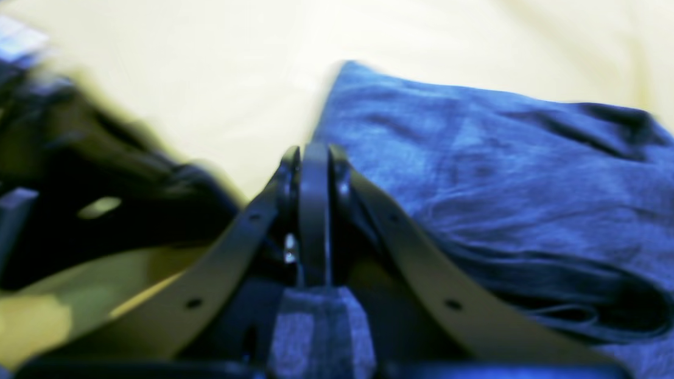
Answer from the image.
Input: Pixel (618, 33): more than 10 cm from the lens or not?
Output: Yes.
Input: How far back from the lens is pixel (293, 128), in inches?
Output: 7.6 in.
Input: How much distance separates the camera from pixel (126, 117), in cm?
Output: 18.6 cm.
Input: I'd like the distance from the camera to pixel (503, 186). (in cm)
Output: 18.1 cm.
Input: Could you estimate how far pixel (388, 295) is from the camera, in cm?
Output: 7.7 cm.
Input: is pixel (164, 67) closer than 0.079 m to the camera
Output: No.
